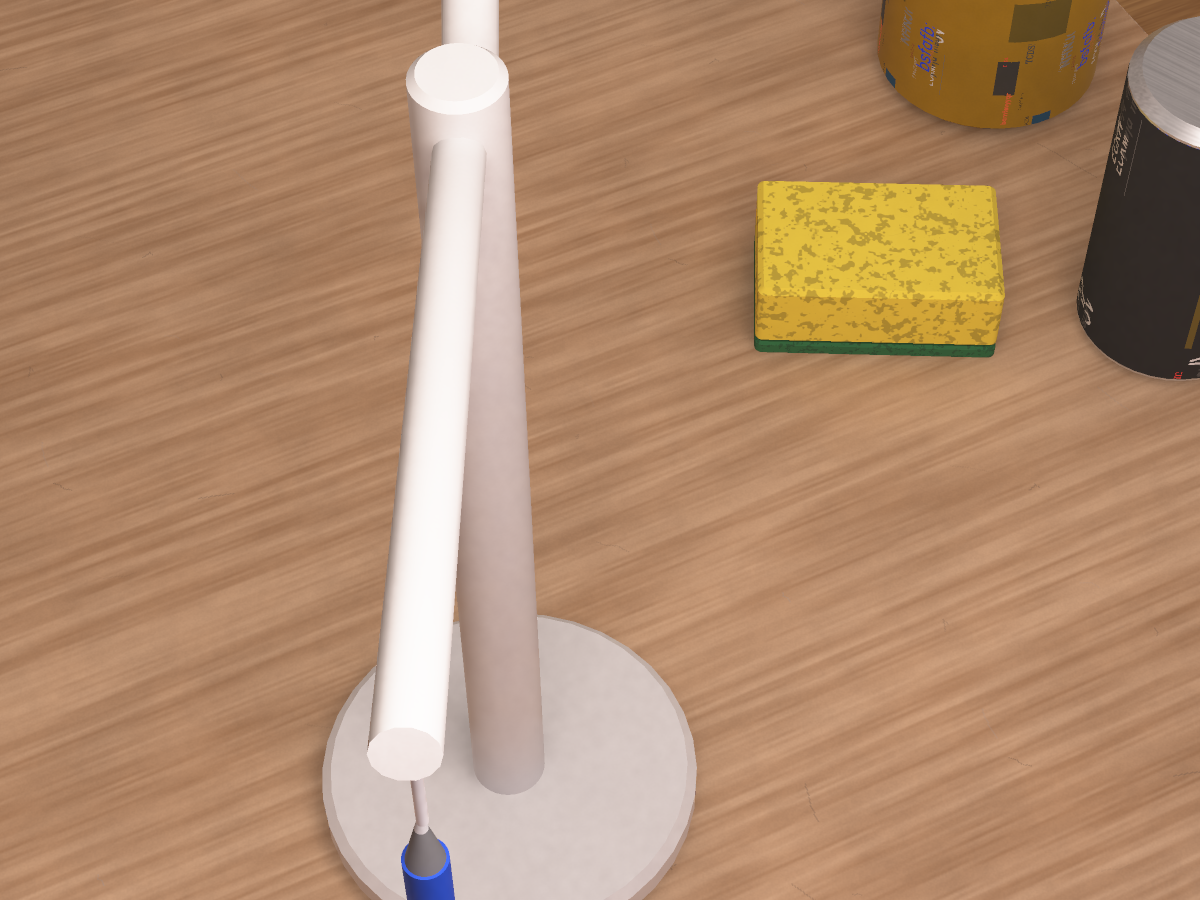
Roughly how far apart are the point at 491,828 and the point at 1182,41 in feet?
1.131

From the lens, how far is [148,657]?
785 millimetres

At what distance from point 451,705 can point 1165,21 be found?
4.936 feet

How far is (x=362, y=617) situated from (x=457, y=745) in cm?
6.9

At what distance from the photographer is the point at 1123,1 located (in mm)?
2098

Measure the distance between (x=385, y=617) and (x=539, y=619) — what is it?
384 mm

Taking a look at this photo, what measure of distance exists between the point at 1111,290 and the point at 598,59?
24.4cm

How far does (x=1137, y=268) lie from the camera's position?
0.816m

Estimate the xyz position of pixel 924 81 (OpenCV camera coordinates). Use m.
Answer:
(0.127, -0.144, 0.922)

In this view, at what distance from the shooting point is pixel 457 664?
76.6 centimetres

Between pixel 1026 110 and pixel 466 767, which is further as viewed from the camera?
pixel 1026 110

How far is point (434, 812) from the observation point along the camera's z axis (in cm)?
73.2

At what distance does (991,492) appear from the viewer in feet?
2.705

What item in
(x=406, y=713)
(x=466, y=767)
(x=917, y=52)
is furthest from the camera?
(x=917, y=52)

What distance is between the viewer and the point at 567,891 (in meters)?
0.715

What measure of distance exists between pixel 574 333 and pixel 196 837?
239mm

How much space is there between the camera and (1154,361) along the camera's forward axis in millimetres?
844

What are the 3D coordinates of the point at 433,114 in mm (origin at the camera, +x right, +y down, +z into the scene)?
(-36, -72, 509)

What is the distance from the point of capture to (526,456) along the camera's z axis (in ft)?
2.017

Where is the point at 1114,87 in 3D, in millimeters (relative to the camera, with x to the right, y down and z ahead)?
(207, -146, 949)

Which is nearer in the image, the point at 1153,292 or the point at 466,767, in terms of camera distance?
the point at 466,767

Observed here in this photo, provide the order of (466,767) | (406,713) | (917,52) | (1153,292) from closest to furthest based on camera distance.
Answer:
(406,713)
(466,767)
(1153,292)
(917,52)

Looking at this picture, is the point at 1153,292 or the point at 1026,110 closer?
the point at 1153,292
